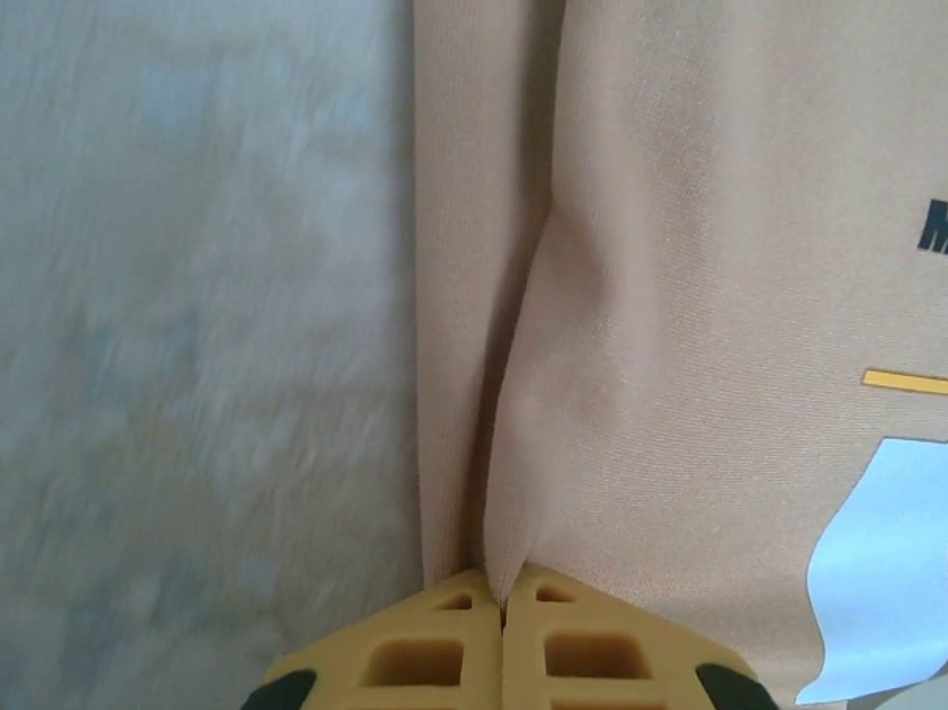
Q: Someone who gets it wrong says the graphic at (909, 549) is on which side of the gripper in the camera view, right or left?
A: left
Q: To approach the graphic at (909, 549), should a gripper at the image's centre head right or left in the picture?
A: right
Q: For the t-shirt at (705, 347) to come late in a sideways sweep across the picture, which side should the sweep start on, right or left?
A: left
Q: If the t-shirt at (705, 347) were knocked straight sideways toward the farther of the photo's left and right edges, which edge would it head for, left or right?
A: left
